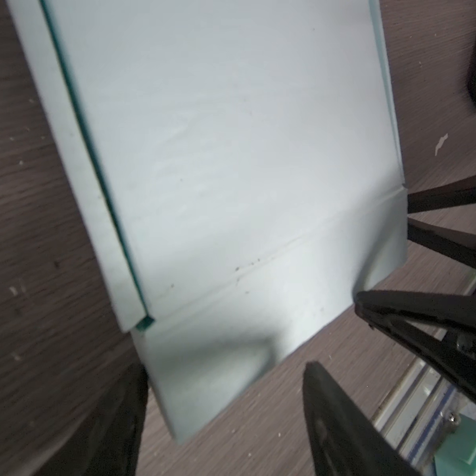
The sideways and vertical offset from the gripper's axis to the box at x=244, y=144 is 0.8 centimeters right and 7.1 centimeters up.
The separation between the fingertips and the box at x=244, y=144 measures 7.8 centimeters.
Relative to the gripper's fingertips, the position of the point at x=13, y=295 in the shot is higher.
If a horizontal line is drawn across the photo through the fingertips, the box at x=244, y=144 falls above it.
